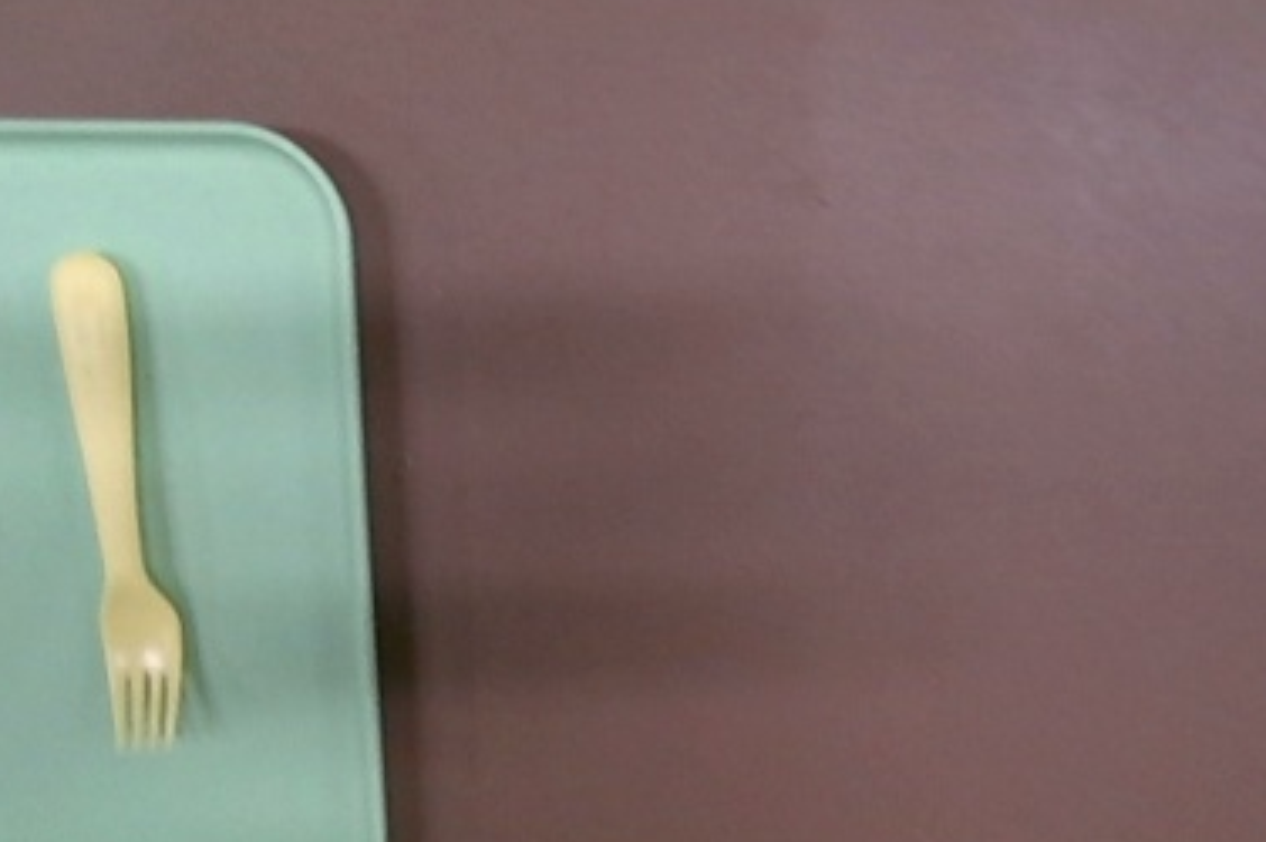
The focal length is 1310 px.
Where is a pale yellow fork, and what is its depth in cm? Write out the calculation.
Pixel: (139, 624)
Edges: (86, 252), (157, 746)
Apparent size = √((157 − 86)² + (746 − 252)²) = 499 px
True size ≈ 16.2 cm
Distance from the camera = focal length × true size / apparent size = 1310 × 16.2 / 499 = 42.5 cm
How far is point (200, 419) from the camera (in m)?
0.413
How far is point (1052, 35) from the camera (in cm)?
39.7
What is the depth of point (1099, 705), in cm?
44.1
